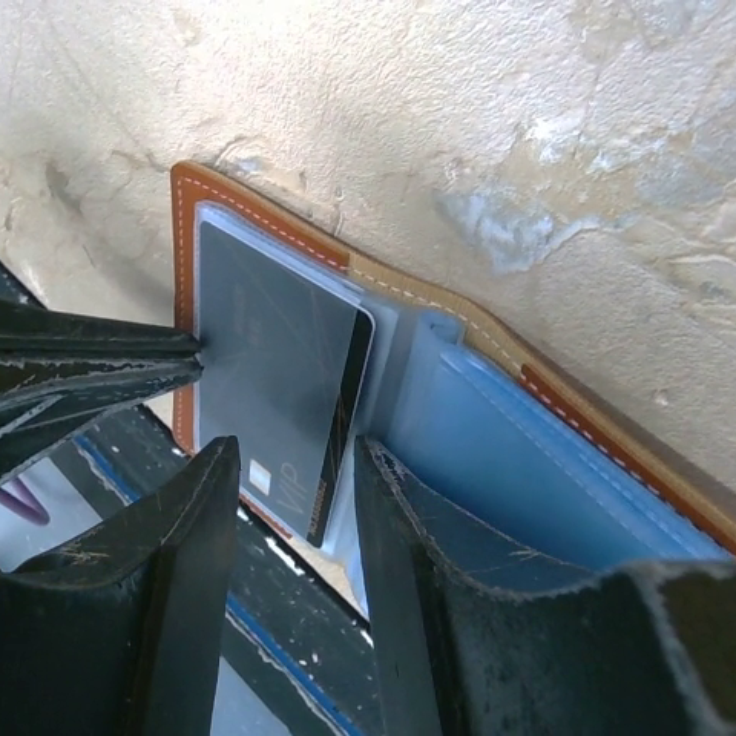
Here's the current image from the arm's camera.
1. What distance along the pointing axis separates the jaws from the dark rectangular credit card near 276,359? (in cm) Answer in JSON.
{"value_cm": 1.9}
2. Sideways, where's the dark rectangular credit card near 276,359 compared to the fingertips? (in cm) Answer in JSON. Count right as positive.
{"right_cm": -0.4}
